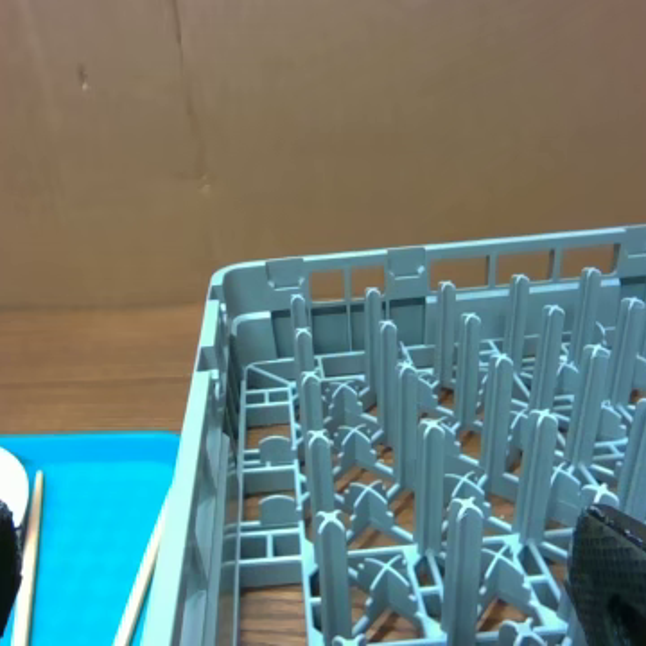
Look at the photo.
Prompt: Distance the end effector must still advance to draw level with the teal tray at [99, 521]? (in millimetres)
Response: The teal tray at [99, 521]: 197 millimetres.

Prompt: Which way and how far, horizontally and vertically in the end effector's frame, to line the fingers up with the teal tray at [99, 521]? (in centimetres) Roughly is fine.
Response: The gripper should go 12 centimetres to the left and 19 centimetres down.

